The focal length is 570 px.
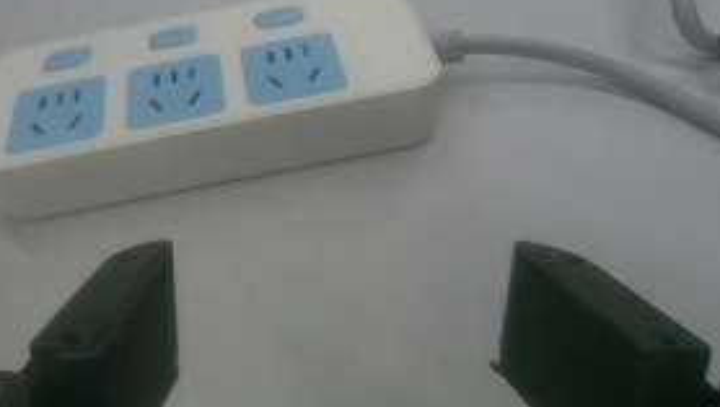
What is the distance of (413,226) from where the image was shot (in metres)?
0.195

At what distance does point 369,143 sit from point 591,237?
0.080m

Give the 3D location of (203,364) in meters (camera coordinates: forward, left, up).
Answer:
(0.164, 0.047, -0.049)

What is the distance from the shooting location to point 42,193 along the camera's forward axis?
0.608ft

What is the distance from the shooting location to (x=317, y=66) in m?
0.202

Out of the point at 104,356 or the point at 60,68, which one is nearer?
the point at 104,356

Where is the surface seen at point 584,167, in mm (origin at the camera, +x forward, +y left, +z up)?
(211, -78, 12)

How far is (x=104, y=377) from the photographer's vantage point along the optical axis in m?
0.064

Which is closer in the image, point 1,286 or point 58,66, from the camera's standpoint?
point 1,286

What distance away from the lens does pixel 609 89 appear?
23.6 centimetres

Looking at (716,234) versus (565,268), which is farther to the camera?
(716,234)

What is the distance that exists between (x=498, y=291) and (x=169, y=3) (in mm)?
218

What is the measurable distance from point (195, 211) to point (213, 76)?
1.92 inches

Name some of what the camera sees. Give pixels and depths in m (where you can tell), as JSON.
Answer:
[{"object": "cable", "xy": [638, 86]}, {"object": "strip", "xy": [198, 86], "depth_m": 0.197}]

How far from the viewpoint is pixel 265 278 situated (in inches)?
7.18

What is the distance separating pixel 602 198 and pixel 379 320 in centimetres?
8.9

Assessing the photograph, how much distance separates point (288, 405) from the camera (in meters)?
0.156

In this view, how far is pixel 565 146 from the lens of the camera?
0.217 metres
